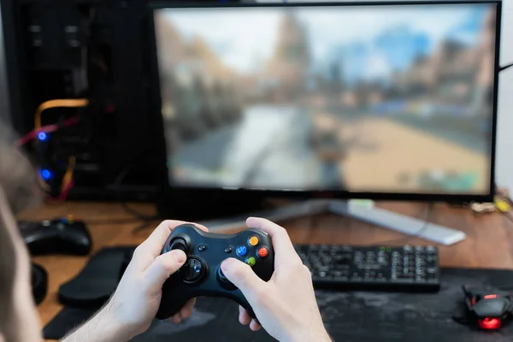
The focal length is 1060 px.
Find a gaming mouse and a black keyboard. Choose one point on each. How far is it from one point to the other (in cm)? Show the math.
Gaming mouse: at (488, 306), depth ≈ 144.8 cm
Black keyboard: at (372, 267), depth ≈ 158.1 cm
Gap across the image ≈ 15.0 cm
Depth gap = 158.1 - 144.8 = 13.3 cm
Distance = √(gap across the image² + depth gap²) = √(15.0² + 13.3²) = 20.0 cm
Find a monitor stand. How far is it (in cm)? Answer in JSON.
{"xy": [347, 212], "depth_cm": 185.7}
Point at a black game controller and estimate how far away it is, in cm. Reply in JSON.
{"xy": [209, 265], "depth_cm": 132.2}
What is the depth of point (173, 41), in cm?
173.0
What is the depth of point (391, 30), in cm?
164.4
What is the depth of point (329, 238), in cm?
175.0
